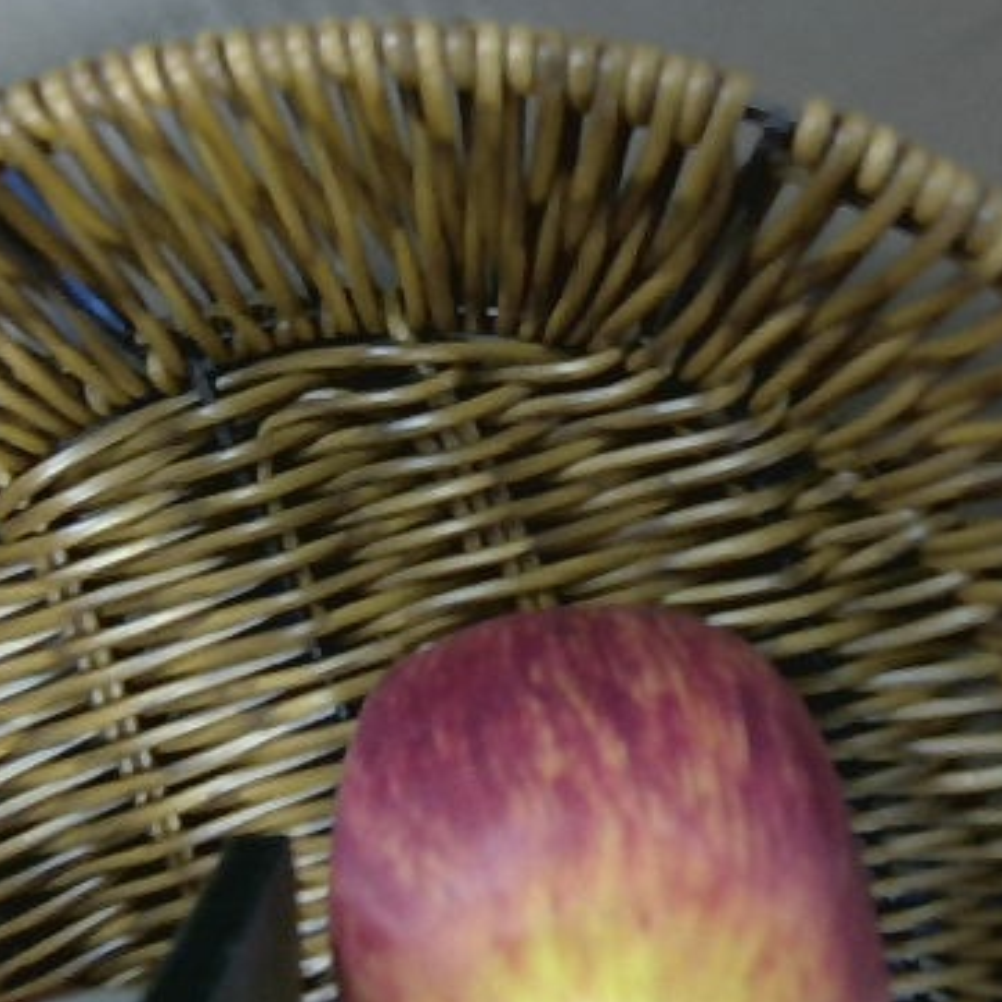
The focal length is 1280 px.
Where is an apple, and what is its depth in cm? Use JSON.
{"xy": [599, 900], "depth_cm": 11.8}
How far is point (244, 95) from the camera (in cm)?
14.3
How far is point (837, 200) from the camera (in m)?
0.144
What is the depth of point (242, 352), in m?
0.175
